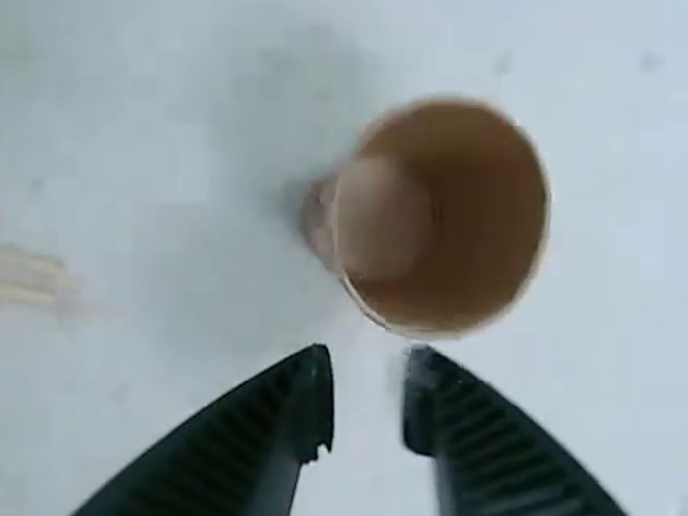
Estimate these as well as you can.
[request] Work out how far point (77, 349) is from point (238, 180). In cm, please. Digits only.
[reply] 9.1
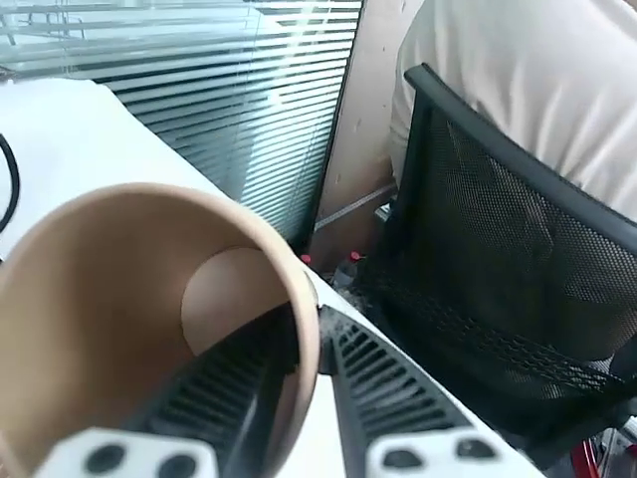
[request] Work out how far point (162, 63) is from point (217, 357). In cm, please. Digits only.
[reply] 75.3
